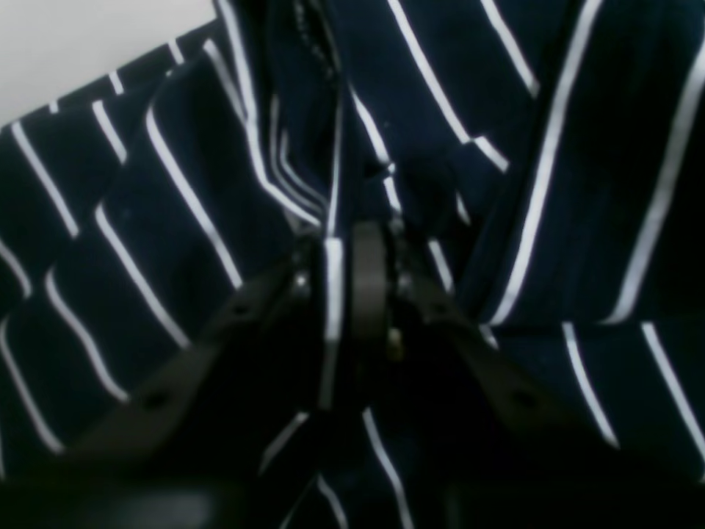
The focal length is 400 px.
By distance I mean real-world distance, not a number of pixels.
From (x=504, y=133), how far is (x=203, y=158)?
104 mm

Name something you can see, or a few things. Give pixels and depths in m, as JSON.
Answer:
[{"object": "t-shirt", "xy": [529, 221], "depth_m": 0.133}]

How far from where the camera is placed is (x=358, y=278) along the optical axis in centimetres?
9.5

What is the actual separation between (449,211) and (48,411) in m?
0.174

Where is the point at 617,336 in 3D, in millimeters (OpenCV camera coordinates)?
(93, 25, 141)

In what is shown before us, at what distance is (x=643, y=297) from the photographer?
135 mm

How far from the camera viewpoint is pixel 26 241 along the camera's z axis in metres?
0.156

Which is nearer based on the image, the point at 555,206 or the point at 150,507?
the point at 150,507

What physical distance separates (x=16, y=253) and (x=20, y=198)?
2.2 cm

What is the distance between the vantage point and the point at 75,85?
0.150 m

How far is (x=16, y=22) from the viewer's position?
0.498ft

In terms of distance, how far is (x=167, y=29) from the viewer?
143 millimetres

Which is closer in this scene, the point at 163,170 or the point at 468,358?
the point at 468,358

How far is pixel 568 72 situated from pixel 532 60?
0.039 ft

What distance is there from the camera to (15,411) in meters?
0.158

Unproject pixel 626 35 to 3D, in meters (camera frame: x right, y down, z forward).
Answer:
(0.086, -0.072, 0.126)

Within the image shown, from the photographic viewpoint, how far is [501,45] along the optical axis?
0.433 feet
